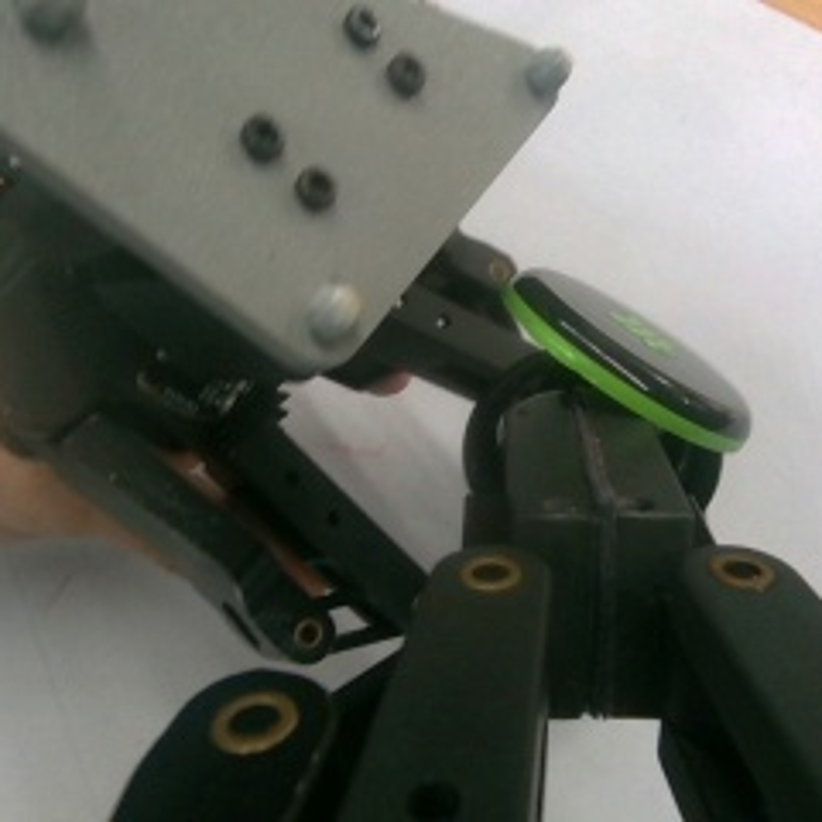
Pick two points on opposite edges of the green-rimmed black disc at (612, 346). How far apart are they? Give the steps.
True size ≈ 4.6 cm
Edge pixels: (516, 282), (744, 434)
Apparent size = √((744 - 516)² + (434 - 282)²) = 274 px
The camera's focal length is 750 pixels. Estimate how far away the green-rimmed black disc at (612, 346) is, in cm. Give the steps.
Depth = focal length · true size / apparent size = 750 · 4.6 / 274 = 12.6 cm
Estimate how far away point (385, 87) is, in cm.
7.0
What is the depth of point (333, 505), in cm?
11.1
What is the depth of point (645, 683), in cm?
9.6
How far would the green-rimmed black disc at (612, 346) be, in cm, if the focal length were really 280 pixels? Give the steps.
Depth = focal length · true size / apparent size = 280 · 4.6 / 274 = 4.7 cm
